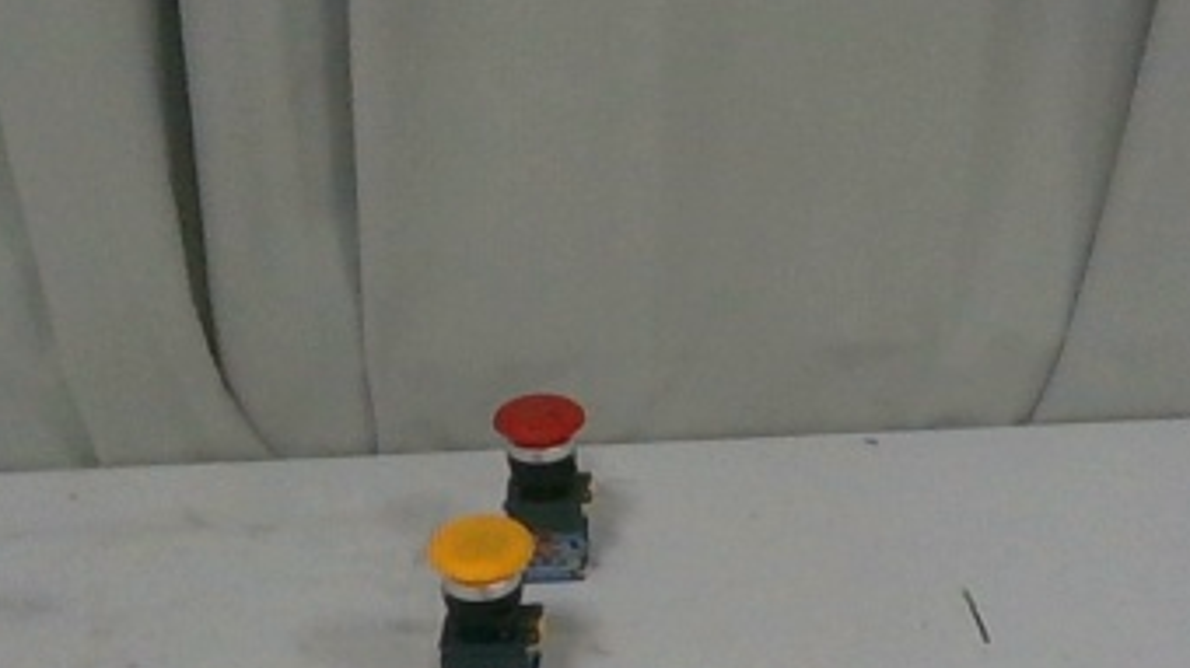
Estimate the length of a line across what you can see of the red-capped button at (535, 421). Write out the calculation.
Physical span ≈ 3.6 cm
Endpoints: (495, 421), (582, 421)
Apparent span = 582 - 495 = 87 px
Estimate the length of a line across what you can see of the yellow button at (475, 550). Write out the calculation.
Physical span ≈ 3.7 cm
Endpoints: (428, 550), (533, 550)
Apparent span = 533 - 428 = 105 px
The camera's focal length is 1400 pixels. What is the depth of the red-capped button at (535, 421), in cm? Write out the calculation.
Distance from the camera = focal length * physical span / apparent span = 1400 * 3.6 / 87 = 57.9 cm
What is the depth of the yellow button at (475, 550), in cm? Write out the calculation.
Distance from the camera = focal length * physical span / apparent span = 1400 * 3.7 / 105 = 49.3 cm
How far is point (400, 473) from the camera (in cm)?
69.2
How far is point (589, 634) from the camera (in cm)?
57.3
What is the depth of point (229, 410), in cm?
68.2
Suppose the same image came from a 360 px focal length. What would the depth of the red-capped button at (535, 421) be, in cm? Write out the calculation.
Distance from the camera = focal length * physical span / apparent span = 360 * 3.6 / 87 = 14.9 cm
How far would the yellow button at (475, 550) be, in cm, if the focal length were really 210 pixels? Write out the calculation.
Distance from the camera = focal length * physical span / apparent span = 210 * 3.7 / 105 = 7.4 cm
